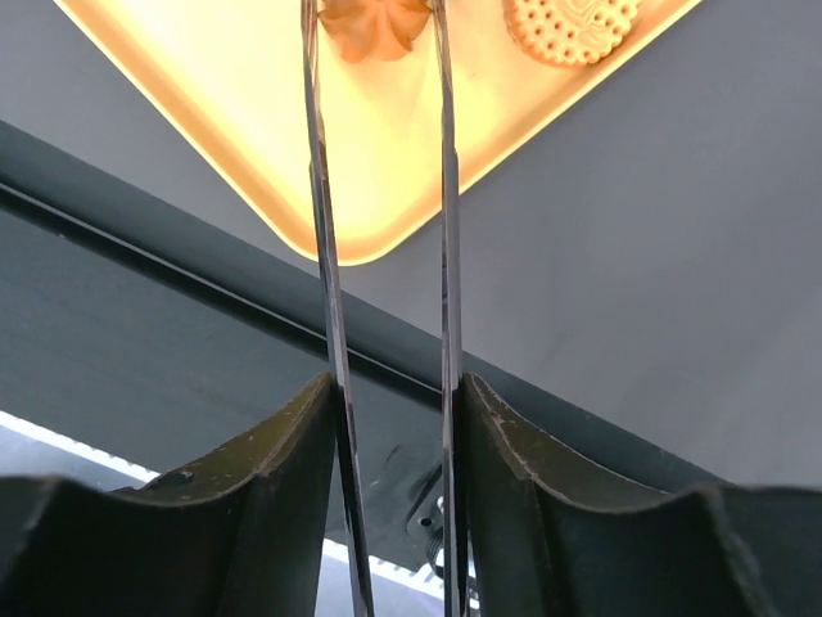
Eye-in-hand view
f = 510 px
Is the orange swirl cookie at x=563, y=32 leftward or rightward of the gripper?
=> right
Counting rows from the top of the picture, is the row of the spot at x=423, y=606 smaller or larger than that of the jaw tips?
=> larger
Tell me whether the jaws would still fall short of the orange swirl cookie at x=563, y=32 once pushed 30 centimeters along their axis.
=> no
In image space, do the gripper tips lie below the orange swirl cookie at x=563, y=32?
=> yes
